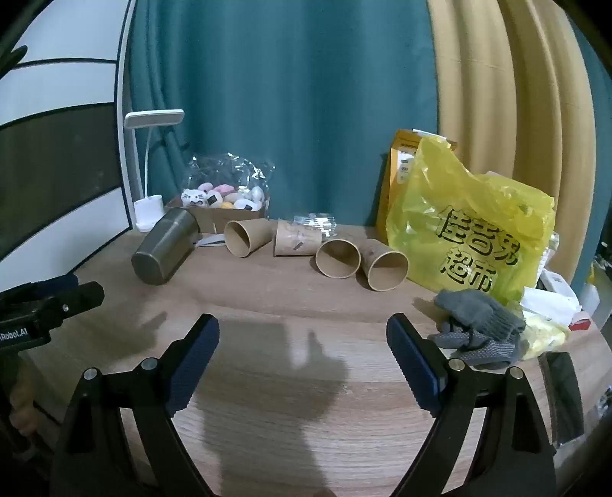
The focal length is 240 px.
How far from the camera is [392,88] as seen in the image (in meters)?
0.421

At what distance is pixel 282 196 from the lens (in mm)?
613

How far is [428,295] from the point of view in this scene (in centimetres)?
35.1

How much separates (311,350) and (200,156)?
0.526m

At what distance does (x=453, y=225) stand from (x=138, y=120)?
2.203 feet

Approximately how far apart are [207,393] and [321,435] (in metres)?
0.124

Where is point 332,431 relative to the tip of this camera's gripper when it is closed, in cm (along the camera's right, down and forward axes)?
(2.6, 13.3, 4.3)

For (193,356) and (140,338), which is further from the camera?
(140,338)

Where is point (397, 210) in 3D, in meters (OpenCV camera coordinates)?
(0.173, -0.075, 0.411)

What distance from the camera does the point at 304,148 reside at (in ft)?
1.812

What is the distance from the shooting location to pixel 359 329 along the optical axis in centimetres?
29.4

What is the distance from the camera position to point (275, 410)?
19.3cm

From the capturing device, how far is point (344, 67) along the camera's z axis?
0.407 meters

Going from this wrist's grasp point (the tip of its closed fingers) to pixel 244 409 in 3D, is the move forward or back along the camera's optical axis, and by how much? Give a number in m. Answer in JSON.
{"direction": "forward", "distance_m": 0.061}

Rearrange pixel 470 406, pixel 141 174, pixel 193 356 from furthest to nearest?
pixel 141 174
pixel 193 356
pixel 470 406

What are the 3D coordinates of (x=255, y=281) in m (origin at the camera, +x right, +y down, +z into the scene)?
(-0.080, 0.052, 0.382)

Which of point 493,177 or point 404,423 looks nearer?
point 404,423

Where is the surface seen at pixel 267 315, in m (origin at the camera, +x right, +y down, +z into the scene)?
(-0.051, 0.089, 0.315)

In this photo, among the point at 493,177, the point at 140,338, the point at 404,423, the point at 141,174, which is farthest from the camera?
the point at 141,174

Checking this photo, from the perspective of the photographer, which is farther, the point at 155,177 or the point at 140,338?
the point at 155,177

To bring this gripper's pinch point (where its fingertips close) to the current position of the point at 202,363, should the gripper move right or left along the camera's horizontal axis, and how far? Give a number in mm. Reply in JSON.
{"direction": "left", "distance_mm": 43}

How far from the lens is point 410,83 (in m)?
0.413

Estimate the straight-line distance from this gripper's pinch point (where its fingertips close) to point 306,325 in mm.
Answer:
182

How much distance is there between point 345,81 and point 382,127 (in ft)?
0.448

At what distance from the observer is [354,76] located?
16.30 inches

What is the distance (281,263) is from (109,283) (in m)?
0.347

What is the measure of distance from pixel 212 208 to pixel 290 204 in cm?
21.7
